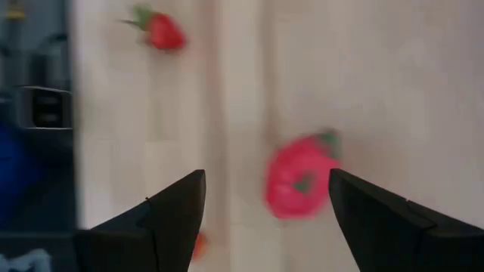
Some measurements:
Measured from the fingertips, the fruit @ [300, 177] is 5 centimeters away.
